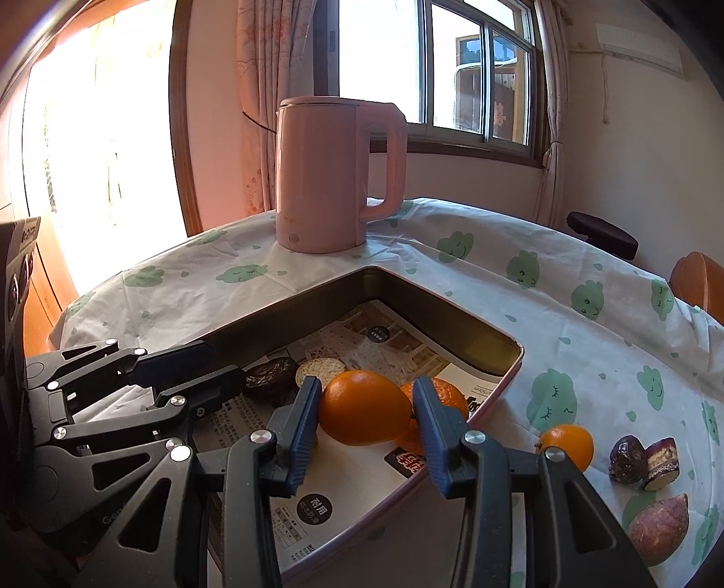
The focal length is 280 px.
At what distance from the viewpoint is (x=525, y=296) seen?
28.1 centimetres

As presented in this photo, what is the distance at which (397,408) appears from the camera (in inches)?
4.17

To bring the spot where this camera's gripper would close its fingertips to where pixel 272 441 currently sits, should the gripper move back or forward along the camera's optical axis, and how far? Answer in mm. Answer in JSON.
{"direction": "back", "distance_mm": 55}

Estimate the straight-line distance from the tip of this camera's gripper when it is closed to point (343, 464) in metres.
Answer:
0.055

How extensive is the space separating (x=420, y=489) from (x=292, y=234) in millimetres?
343

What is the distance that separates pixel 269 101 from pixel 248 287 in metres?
0.784

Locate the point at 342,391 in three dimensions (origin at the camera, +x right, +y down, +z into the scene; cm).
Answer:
(-0.9, 3.2, 10.8)

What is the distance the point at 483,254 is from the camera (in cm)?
33.3

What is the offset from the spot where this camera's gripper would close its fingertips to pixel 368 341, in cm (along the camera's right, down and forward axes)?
(0.2, -1.2, 9.8)

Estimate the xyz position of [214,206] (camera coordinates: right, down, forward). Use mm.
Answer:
(-563, -394, 876)

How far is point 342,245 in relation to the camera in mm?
379

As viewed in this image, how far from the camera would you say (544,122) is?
1.424 meters

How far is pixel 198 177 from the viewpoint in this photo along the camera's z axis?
787 mm

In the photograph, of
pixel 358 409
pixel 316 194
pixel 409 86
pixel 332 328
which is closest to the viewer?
pixel 358 409

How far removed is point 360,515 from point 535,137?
2437 mm

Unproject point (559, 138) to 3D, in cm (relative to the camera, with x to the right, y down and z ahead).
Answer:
(148.6, -132.9, 141.9)

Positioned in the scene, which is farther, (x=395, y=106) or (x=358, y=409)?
(x=395, y=106)

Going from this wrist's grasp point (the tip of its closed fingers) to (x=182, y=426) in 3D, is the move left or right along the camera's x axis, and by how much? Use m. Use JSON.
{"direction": "left", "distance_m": 0.077}

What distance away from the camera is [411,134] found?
1156 millimetres

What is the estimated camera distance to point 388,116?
0.278 meters

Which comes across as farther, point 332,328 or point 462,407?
point 332,328

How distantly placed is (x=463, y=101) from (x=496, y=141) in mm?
371

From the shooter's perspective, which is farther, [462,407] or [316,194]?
[316,194]

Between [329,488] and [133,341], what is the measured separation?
0.830ft

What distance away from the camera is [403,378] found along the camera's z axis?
0.642 ft

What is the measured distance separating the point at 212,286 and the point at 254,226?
16.0 centimetres

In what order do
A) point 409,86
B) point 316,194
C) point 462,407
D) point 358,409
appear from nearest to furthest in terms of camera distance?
1. point 358,409
2. point 462,407
3. point 316,194
4. point 409,86
